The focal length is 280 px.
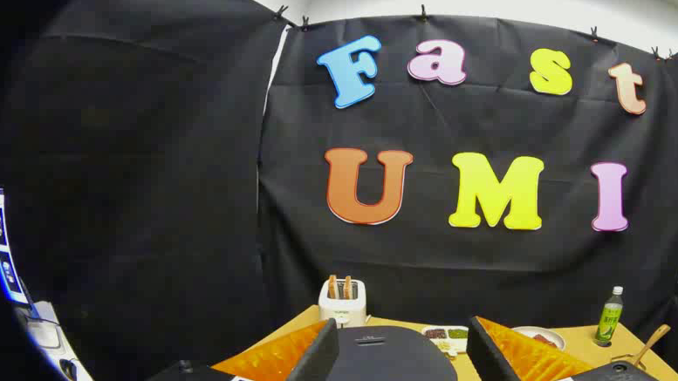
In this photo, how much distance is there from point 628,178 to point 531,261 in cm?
54.4

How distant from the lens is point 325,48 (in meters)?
1.05

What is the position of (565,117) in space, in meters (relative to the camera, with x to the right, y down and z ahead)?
(0.806, -0.335, 0.737)

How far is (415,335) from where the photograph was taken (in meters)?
0.40

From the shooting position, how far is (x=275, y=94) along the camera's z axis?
3.513 feet

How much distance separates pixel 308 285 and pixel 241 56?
1.02 m

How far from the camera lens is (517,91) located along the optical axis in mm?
805

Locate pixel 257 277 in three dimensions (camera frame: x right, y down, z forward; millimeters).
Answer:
(-336, 371, 1011)

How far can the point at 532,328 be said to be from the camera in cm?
58.5

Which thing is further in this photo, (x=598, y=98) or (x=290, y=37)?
(x=290, y=37)

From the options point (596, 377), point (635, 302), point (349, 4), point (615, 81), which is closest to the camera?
point (596, 377)

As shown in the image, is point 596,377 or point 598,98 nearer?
point 596,377

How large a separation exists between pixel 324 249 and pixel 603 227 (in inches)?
40.53

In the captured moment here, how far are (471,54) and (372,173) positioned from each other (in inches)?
25.99

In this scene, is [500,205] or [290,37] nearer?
[500,205]

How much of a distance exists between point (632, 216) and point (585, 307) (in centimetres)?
44.5

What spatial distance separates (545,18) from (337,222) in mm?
1356

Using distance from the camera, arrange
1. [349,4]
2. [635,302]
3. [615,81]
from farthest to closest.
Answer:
[349,4]
[615,81]
[635,302]

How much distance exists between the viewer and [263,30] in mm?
956

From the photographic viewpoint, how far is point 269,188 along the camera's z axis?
1.03 metres

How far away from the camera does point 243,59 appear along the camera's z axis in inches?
36.31

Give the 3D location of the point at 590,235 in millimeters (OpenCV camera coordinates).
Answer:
(865, 177, 663)

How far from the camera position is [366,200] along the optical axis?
96.1 centimetres
